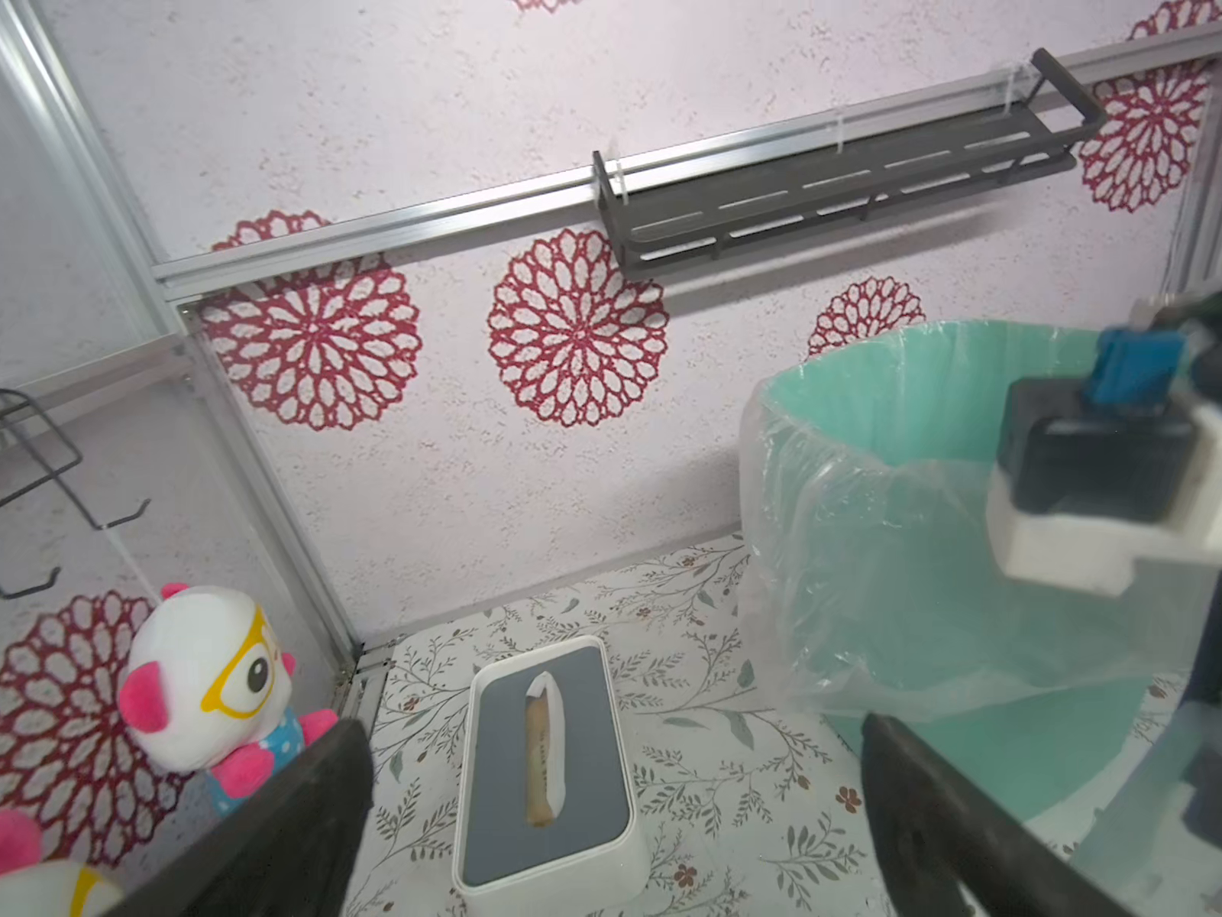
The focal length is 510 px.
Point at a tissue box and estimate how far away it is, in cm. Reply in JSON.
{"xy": [502, 778], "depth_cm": 37.4}
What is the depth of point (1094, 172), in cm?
63.6
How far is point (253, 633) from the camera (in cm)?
36.9
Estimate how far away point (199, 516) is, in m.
0.477
